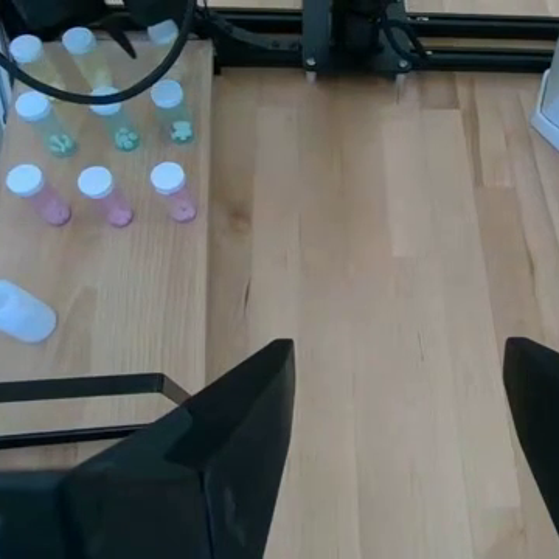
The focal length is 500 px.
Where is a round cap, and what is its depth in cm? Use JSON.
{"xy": [97, 177], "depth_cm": 40.1}
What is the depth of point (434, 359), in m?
0.475
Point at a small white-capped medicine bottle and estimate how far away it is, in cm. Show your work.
Pixel: (6, 305)
Edges: (1, 331), (25, 291)
Size in the image = √((25 - 1)² + (331 - 291)²) = 47 px
Real size ≈ 3.5 cm
Depth = focal length · real size / size in the image = 500 · 3.5 / 47 = 37.2 cm
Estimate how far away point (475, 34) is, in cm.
63.0
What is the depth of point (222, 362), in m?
0.460
